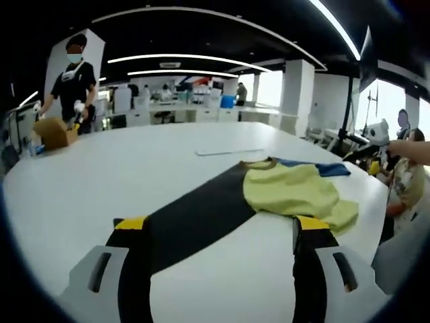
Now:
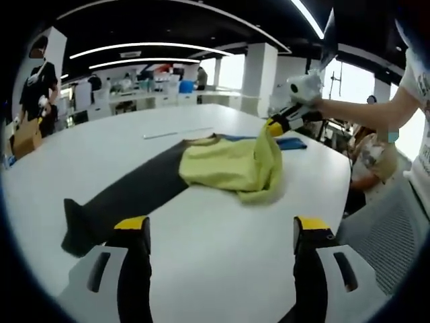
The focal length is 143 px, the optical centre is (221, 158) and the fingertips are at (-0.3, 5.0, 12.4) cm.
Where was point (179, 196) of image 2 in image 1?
[247, 223]
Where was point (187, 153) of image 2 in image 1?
[248, 177]
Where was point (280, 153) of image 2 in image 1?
[330, 180]
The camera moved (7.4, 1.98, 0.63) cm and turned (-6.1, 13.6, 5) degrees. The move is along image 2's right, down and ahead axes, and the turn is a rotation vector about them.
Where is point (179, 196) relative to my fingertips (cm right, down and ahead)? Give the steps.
Same point in image 1: (247, 223)
Lens distortion: too large to triangulate
Estimated depth ≈ 24.5 cm
Right of the camera ≈ -7.5 cm
Down from the camera ≈ 7.0 cm
Offset = (right, down, depth) - fingertips = (-7.5, 7.0, 24.5) - (-0.3, 5.0, 12.4) = (-7.2, 2.0, 12.1) cm
Between the fingers? no
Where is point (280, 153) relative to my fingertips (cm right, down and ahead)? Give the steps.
Same point in image 1: (330, 180)
Lens distortion: too large to triangulate
Estimated depth ≈ 28.4 cm
Right of the camera ≈ 12.5 cm
Down from the camera ≈ -1.1 cm
Offset = (right, down, depth) - fingertips = (12.5, -1.1, 28.4) - (-0.3, 5.0, 12.4) = (12.8, -6.1, 16.0) cm
Between the fingers? no
